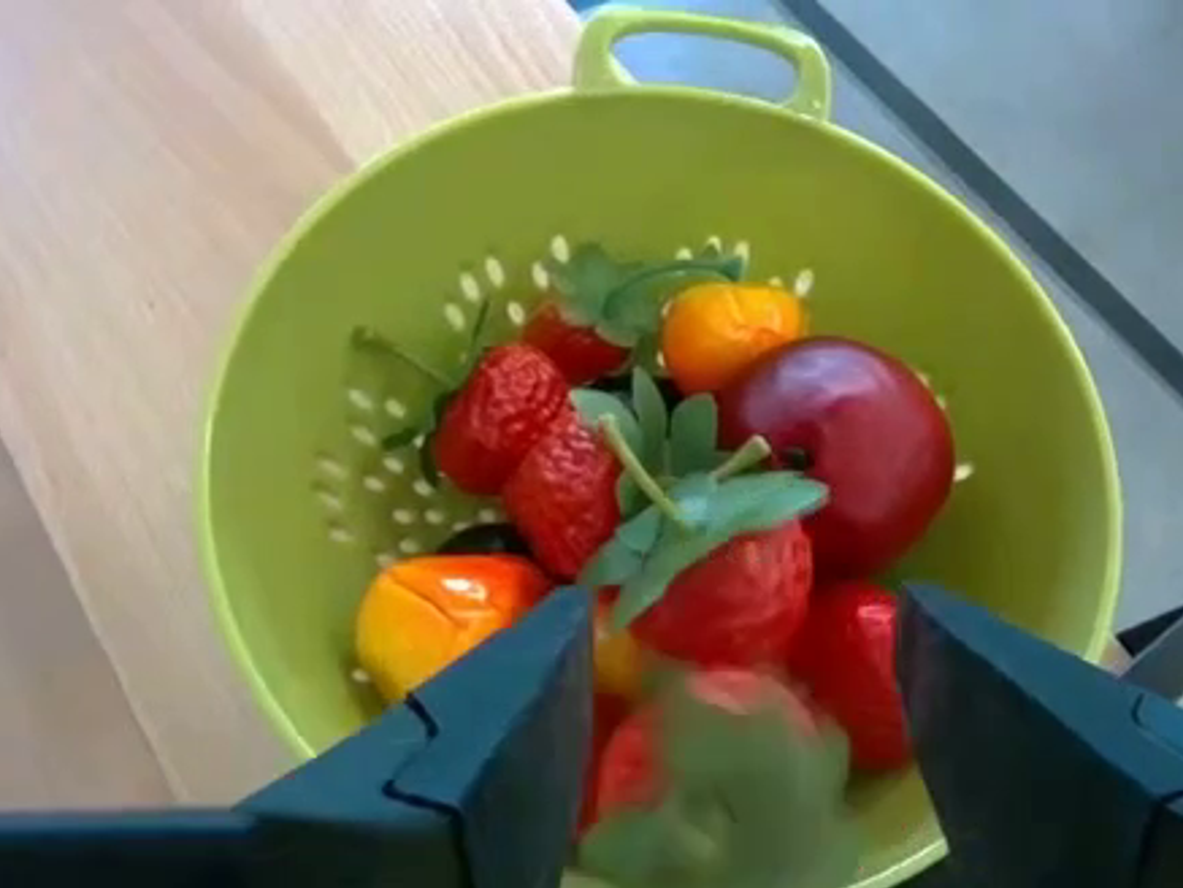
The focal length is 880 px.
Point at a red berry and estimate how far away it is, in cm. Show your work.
Pixel: (502, 410)
Opposite edges: (450, 477), (544, 355)
Span in the image = sqrt((544 - 450)**2 + (477 - 355)**2) = 154 px
Real span ~ 3.1 cm
Depth = focal length * real span / span in the image = 880 * 3.1 / 154 = 17.7 cm
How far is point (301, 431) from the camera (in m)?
0.158
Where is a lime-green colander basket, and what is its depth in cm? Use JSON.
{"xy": [659, 171], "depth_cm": 18.6}
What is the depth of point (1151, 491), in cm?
149.2
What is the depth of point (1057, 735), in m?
0.072
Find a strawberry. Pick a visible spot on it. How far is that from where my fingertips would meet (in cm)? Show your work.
Where the fingertips would meet: at (759, 636), depth ~ 10.9 cm
Strawberry: at (843, 645), depth ~ 14.1 cm
Ahead = object depth - fingertip depth = 14.1 - 10.9 = 3.2 cm
Right of the fingertips ~ 1.7 cm
Down from the fingertips ~ 0.7 cm
Straight-line distance = sqrt(ahead**2 + right**2 + down**2) = sqrt(3.2**2 + 1.7**2 + 0.7**2) = 3.7 cm
